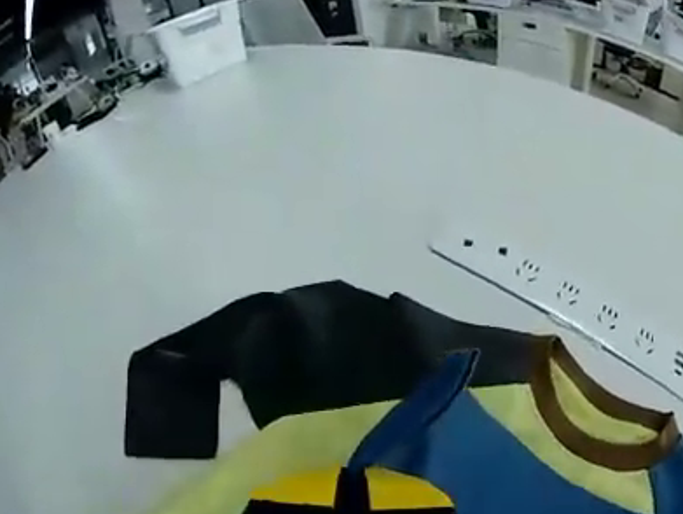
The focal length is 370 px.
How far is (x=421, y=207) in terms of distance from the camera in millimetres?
377

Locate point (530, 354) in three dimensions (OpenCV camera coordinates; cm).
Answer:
(13.6, 6.7, 23.4)

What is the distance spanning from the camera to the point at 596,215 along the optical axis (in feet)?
1.105

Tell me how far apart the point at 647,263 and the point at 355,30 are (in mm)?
2483

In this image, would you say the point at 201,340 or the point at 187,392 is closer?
the point at 187,392

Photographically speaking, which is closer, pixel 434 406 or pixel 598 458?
pixel 434 406

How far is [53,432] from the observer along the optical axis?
23.9 centimetres

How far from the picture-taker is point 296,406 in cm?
23.9

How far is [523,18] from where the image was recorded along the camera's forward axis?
1521mm

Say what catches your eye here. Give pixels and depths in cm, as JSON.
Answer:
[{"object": "desk", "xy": [297, 142], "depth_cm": 52.7}, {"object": "garment", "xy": [559, 492], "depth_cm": 16.2}]

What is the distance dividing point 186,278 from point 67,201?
46.3cm

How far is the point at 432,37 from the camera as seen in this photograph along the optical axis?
218.8cm

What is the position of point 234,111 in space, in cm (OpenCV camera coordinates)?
(-21.4, -30.0, 68.6)

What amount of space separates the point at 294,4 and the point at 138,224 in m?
1.559

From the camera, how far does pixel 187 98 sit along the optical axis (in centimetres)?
85.2

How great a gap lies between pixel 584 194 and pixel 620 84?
12.669 feet

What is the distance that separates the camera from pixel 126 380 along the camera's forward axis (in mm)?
273

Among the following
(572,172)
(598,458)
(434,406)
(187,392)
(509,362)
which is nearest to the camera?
(434,406)
